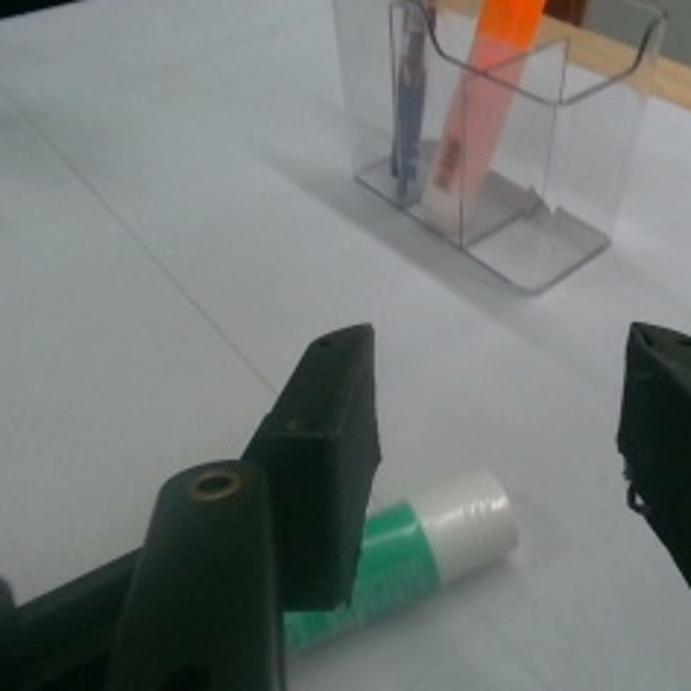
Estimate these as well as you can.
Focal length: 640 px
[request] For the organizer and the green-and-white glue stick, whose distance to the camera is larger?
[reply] the organizer
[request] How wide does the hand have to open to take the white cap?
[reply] 1.0 inches
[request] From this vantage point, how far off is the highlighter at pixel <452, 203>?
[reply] 10.8 inches
